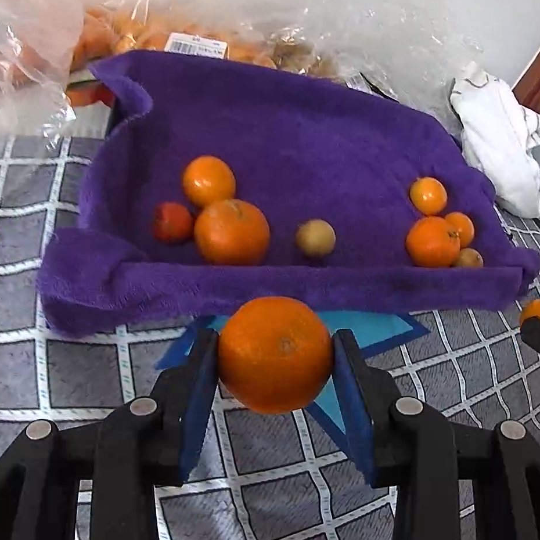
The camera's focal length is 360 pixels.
<question>How far should the jaws open to grab the orange at (275, 346)?</question>
<answer>~3.7 cm</answer>
<question>If I'm looking through this camera, how far away is the purple towel at (310, 147)?</question>
<answer>~29.3 cm</answer>
